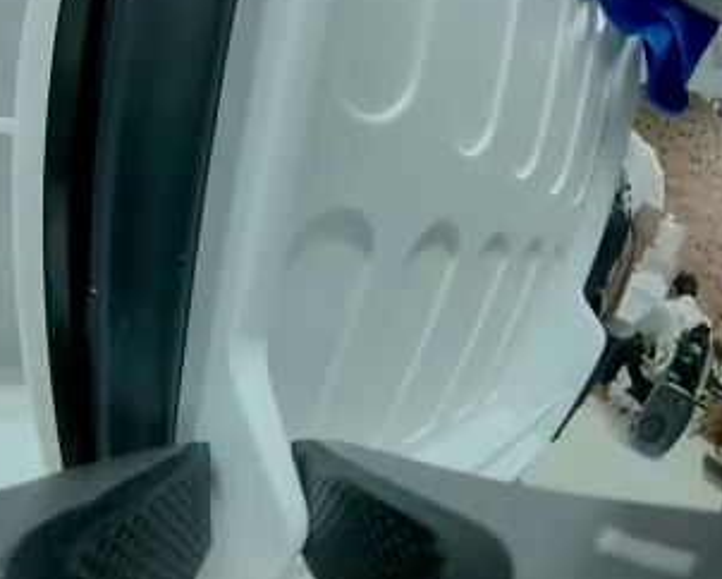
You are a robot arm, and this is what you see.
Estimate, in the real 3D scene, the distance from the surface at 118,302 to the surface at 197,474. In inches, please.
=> 2.3 in
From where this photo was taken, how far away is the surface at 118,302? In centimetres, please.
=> 8.4 cm
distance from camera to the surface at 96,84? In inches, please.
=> 2.5 in
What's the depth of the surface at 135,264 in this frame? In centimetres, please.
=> 8.4 cm
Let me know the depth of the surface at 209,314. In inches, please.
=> 3.9 in
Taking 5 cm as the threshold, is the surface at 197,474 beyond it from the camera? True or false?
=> true
